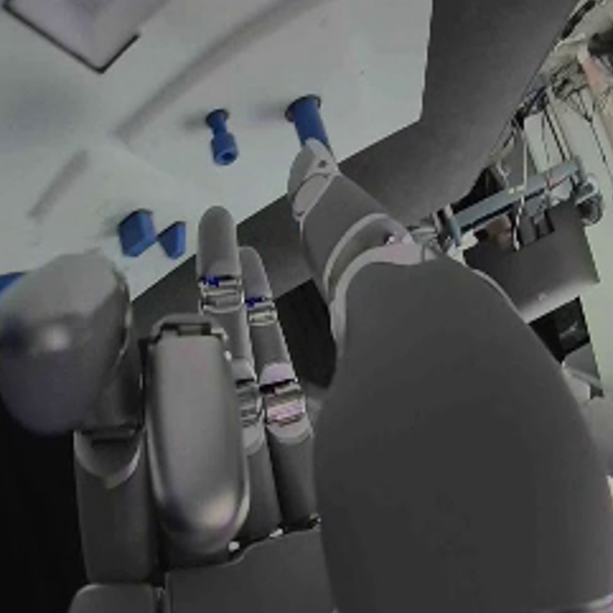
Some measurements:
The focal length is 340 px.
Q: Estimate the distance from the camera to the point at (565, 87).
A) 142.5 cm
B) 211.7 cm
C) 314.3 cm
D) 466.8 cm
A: B) 211.7 cm
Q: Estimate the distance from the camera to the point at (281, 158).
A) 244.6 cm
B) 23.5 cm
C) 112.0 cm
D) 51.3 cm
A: B) 23.5 cm
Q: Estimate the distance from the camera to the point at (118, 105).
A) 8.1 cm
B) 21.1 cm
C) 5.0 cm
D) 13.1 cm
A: D) 13.1 cm
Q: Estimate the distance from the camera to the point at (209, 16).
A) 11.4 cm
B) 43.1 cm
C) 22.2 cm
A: A) 11.4 cm
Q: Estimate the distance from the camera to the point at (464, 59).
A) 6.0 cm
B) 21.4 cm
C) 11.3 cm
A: B) 21.4 cm
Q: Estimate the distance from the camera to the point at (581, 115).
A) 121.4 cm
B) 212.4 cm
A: B) 212.4 cm
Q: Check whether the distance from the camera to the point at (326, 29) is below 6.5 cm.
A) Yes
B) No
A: B) No
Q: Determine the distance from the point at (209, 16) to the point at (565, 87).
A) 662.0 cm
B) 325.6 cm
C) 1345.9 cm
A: B) 325.6 cm
